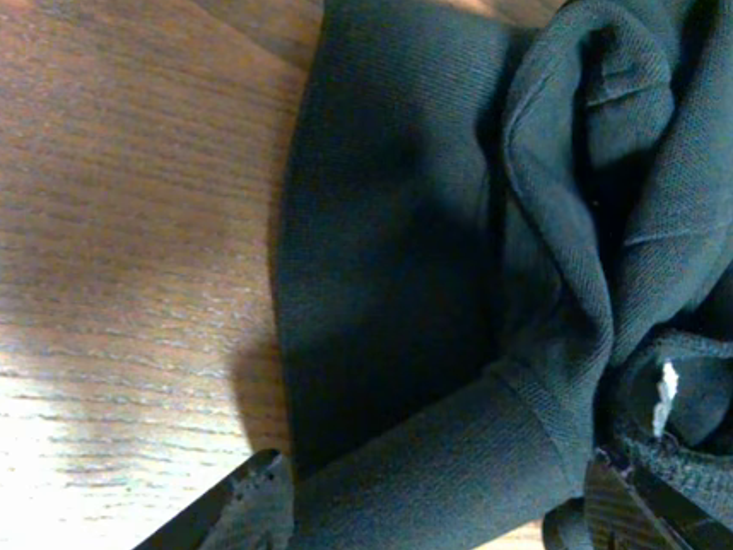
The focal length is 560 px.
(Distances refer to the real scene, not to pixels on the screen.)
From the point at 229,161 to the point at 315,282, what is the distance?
37 millimetres

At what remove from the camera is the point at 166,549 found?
0.06 metres

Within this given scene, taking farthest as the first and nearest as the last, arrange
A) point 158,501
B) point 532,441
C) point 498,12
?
point 498,12
point 158,501
point 532,441

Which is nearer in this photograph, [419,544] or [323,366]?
[419,544]

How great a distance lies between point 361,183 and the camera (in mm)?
153

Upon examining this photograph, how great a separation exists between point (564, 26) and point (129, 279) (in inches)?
4.72

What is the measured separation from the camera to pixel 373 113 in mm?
154

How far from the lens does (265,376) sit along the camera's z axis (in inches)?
5.94

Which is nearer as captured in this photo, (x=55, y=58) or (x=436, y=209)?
(x=55, y=58)

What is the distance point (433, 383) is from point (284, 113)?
8.4 cm

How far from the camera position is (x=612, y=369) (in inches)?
5.17

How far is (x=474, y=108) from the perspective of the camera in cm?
15.9

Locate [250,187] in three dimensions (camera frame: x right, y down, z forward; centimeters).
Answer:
(-2.9, -2.2, 14.7)

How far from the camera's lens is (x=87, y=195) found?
0.14m

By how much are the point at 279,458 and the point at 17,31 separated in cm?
10.8

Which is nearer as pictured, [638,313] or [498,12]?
[638,313]

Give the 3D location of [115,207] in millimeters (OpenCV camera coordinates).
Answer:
(-57, -16, 137)

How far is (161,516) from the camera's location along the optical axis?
5.67 inches

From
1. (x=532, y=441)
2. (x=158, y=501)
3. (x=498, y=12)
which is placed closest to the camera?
(x=532, y=441)

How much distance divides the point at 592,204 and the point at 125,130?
0.12 metres

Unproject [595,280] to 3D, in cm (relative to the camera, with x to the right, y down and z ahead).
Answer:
(5.4, 0.1, 12.6)

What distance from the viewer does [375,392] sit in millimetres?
155

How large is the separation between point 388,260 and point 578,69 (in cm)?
7.0
